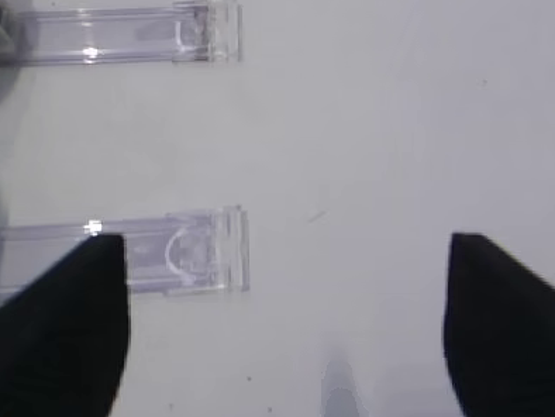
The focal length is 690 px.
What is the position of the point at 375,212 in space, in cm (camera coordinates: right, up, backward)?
(4.7, -0.2, -33.1)

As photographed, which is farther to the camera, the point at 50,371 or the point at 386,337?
the point at 386,337

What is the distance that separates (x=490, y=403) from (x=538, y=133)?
0.897 feet

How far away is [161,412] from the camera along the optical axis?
0.970ft

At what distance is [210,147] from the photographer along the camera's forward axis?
0.344 m

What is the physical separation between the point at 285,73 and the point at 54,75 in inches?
4.78

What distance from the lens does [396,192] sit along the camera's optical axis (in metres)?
0.335

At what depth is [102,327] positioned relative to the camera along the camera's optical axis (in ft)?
0.355

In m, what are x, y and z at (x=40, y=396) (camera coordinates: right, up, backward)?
(-0.028, -0.022, -0.086)

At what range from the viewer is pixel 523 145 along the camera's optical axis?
34.5 centimetres

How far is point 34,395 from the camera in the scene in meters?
0.084

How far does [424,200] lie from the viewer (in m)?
0.333

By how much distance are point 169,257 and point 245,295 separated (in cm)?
4.0

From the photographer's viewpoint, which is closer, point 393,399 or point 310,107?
point 393,399

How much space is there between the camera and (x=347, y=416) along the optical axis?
0.969ft

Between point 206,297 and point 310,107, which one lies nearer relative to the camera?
point 206,297

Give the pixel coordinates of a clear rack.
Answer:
(155, 251)

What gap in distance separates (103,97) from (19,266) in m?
0.094
